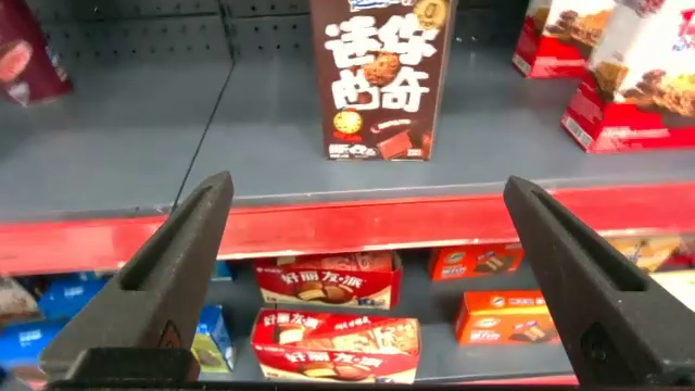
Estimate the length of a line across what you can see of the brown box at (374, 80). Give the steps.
Real span ≈ 9.0 cm
Endpoints: (318, 80), (443, 80)
Span in pixels = 443 - 318 = 125 px
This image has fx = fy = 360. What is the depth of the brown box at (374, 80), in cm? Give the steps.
Depth = focal length · real span / span in pixels = 360 · 9.0 / 125 = 25.9 cm
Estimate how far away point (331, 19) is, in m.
0.23
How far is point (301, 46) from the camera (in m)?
0.48
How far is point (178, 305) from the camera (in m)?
0.08
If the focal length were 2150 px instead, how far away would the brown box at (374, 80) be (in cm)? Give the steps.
Depth = focal length · real span / span in pixels = 2150 · 9.0 / 125 = 154.8 cm
